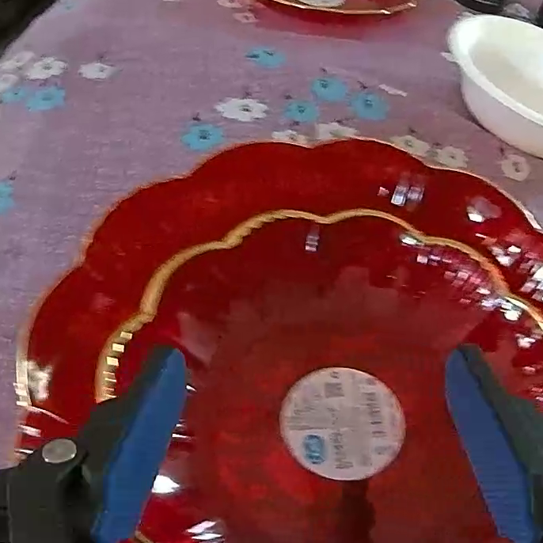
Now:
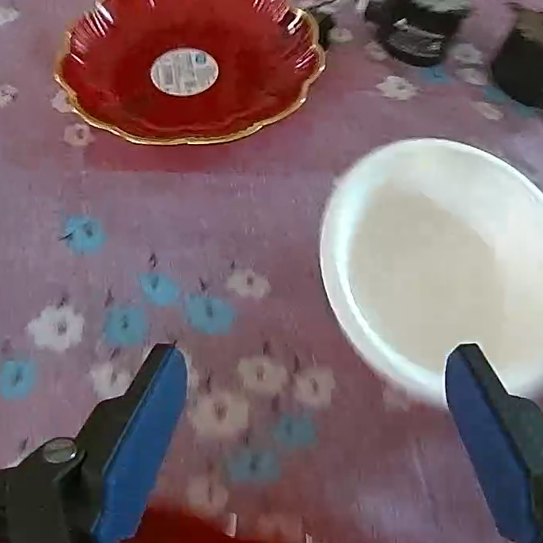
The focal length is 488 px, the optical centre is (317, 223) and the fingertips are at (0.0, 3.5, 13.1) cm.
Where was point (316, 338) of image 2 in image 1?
[447, 129]
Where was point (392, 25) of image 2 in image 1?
out of view
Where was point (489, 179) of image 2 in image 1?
out of view
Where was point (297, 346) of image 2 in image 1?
[434, 133]
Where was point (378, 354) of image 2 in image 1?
[504, 114]
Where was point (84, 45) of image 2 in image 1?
out of view
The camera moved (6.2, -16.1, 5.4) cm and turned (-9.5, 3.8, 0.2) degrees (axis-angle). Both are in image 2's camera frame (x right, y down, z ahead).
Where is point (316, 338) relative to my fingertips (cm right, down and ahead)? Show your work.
Match in image 1: (447, 129)
Lens distortion: small
Corrected for the turn = (447, 129) rotated by (9.5, -3.8, -0.2) degrees = (418, 43)
Parallax in y = 43 - 338 = -295 px
Pixels from centre = 43 - 223 = -180 px
Depth = (focal length * move down - pixels from centre * move ahead) / parallax = (488 * (-16.1) - (-180) * 5.4) / (-295) = (-7856.8 - (-972)) / (-295) = -6884.8 / (-295) = 23.3 cm
Right of the camera = (x - centre x) * depth / focal length = (316 - 317) * 23.3 / 488 = 0.0 cm
Down from the camera = (y - centre y) * depth / focal length = (338 - 223) * 23.3 / 488 = 5.5 cm
Offset = (right, down, depth) - fingertips = (0.0, 5.5, 23.3) - (0.0, 3.5, 13.1) = (0.0, 2.0, 10.2) cm
Between the fingers? no
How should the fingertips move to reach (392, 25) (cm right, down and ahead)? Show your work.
Match in image 1: out of view, so can't triangulate
Depth by eye ≈ 32.5 cm
Right of the camera ≈ 5.3 cm
Down from the camera ≈ -14.1 cm
Offset = (right, down, depth) - fingertips = (5.3, -14.1, 32.5) - (0.0, 3.5, 13.1) = (5.3, -17.6, 19.4) cm
Between the fingers? no
